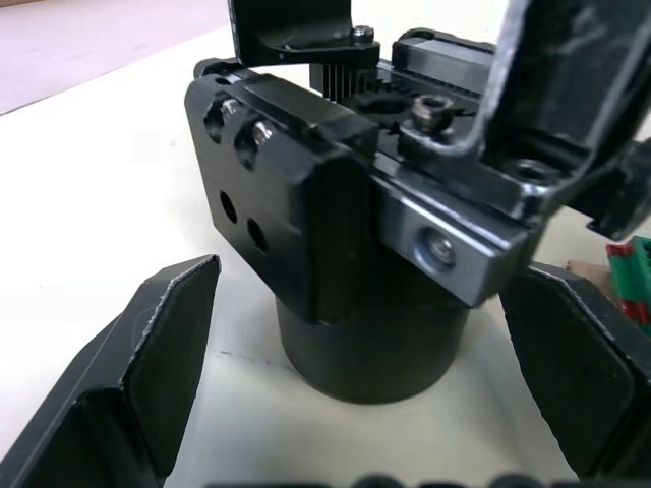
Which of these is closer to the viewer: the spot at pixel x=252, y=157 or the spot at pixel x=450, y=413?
the spot at pixel x=252, y=157
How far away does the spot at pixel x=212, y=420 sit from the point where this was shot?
approx. 0.090 meters
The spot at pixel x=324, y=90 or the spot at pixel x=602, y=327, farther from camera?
the spot at pixel x=324, y=90
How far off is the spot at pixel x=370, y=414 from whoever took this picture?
approx. 0.093 meters
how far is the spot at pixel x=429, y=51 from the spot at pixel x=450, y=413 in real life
approx. 0.078 meters
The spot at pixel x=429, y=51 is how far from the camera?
approx. 0.074 meters
